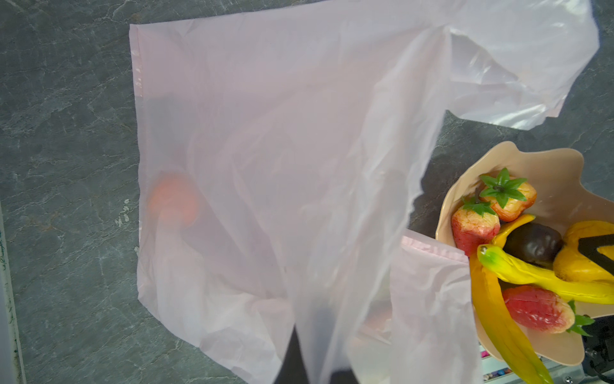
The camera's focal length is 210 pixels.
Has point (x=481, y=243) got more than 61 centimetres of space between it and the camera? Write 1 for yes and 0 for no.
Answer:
0
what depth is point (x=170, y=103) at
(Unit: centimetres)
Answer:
Around 30 centimetres.
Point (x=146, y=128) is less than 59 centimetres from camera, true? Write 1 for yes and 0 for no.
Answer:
1
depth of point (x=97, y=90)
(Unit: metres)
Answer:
Point (x=97, y=90) sits about 0.31 metres away.
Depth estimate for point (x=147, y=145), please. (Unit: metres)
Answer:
Looks like 0.31 metres.
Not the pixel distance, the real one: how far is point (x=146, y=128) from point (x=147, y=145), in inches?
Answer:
About 1 inch apart.
